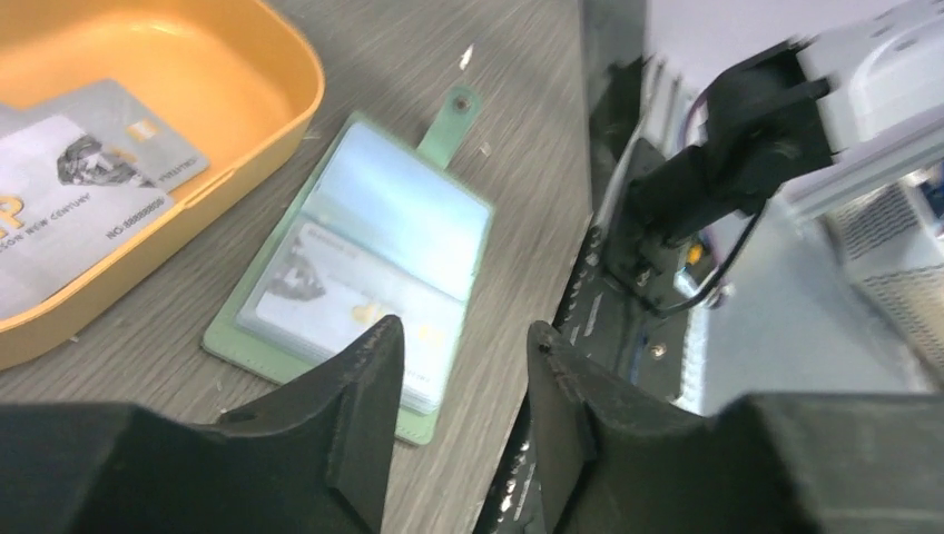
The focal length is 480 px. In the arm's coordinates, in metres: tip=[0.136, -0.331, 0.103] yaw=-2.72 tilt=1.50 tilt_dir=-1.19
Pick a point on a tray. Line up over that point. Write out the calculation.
Tray: at (210, 60)
Where the gripper would land: (358, 408)
Error right in the image ≈ -0.106 m
Error up in the image ≈ 0.148 m
Image right, in the arm's axes = (cos(yaw), sin(yaw)) = (cos(-2.72), sin(-2.72)) = (-0.912, -0.409)
Image up, in the arm's axes = (-sin(yaw), cos(yaw)) = (0.409, -0.912)
Move = error right · image right + error up · image up = -0.106 · (-0.912, -0.409) + 0.148 · (0.409, -0.912) = (0.157, -0.092) m
Target = tip + move = (0.136, -0.331) + (0.157, -0.092) = (0.293, -0.423) m
Length of the move = √(0.157² + (-0.092)²) = 0.182 m
Already lined up (within 0.02 m)? 0.182 ≥ 0.02, so no
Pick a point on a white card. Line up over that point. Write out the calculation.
White card: at (80, 200)
Where the gripper would land: (358, 408)
Error right in the image ≈ -0.121 m
Error up in the image ≈ 0.051 m
Image right, in the arm's axes = (cos(yaw), sin(yaw)) = (cos(-2.72), sin(-2.72)) = (-0.912, -0.409)
Image up, in the arm's axes = (-sin(yaw), cos(yaw)) = (0.409, -0.912)
Move = error right · image right + error up · image up = -0.121 · (-0.912, -0.409) + 0.051 · (0.409, -0.912) = (0.131, 0.003) m
Target = tip + move = (0.136, -0.331) + (0.131, 0.003) = (0.267, -0.328) m
Length of the move = √(0.131² + 0.003²) = 0.131 m
Already lined up (within 0.02 m)? 0.131 ≥ 0.02, so no
